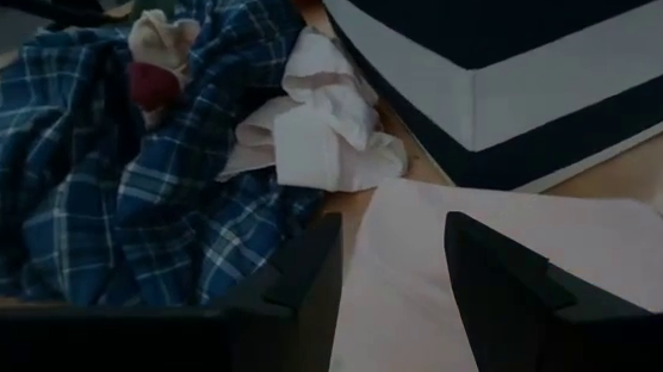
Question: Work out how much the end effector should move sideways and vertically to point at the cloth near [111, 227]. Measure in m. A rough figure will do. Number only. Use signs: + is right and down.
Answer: [-0.18, +0.08]

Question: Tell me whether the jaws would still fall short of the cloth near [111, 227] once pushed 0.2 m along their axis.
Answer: No.

